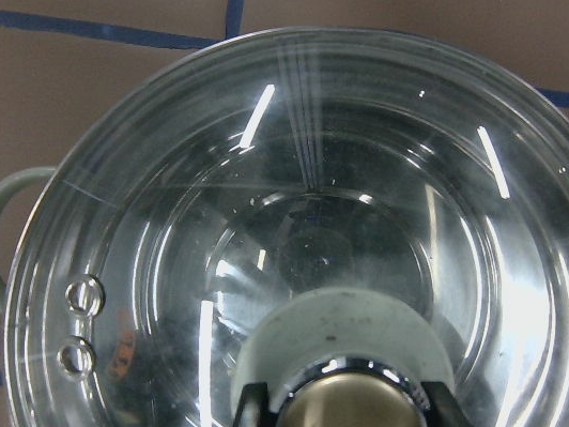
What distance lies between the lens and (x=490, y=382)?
247 mm

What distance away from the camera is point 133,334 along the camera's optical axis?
0.234 meters

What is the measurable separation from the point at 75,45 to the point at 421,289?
26.1cm

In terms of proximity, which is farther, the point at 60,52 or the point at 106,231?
the point at 60,52

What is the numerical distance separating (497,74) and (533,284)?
100mm

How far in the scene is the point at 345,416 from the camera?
0.129 meters

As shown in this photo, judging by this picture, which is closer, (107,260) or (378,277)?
(107,260)

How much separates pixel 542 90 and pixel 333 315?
9.69 inches

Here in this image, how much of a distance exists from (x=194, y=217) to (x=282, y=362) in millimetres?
118

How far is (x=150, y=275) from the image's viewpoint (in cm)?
24.3

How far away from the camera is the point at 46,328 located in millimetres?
195

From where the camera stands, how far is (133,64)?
0.324m

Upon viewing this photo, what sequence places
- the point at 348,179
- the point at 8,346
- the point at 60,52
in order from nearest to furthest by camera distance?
the point at 8,346 < the point at 348,179 < the point at 60,52

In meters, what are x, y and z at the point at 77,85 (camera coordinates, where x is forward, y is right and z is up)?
(0.326, -0.132, 0.082)

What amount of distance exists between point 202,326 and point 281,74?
0.438 feet

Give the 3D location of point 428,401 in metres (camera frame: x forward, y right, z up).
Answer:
(0.133, 0.039, -0.051)

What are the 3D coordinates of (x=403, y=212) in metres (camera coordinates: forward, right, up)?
(0.263, 0.064, 0.001)

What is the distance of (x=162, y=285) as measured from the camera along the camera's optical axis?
0.247 metres

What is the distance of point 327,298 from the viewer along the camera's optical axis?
15.8cm

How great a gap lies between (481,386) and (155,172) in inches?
7.58

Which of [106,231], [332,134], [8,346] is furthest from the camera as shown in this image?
[332,134]

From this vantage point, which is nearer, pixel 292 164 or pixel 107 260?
pixel 107 260

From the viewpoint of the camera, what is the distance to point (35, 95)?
1.075 ft
